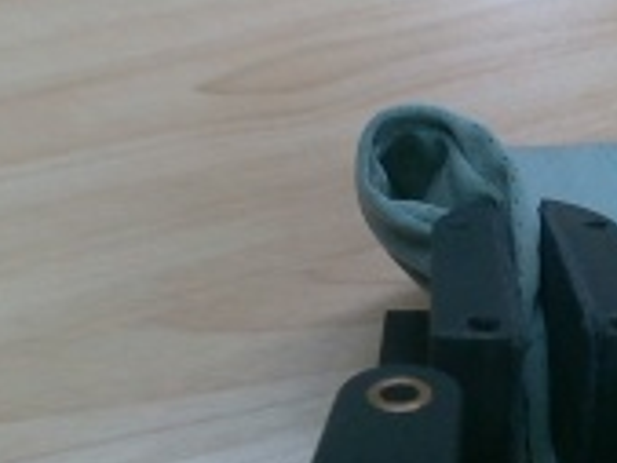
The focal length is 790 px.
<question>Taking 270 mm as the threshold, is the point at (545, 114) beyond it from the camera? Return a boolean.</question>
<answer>false</answer>
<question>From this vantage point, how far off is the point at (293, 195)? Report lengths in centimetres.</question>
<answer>It's roughly 17 cm from the lens.</answer>
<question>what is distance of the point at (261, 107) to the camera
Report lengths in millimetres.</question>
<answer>Its depth is about 187 mm.</answer>
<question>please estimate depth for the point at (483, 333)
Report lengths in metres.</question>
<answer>It's 0.08 m away.</answer>
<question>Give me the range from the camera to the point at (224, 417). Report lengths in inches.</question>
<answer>Around 6 in.</answer>
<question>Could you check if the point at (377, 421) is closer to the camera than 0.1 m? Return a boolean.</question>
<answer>true</answer>
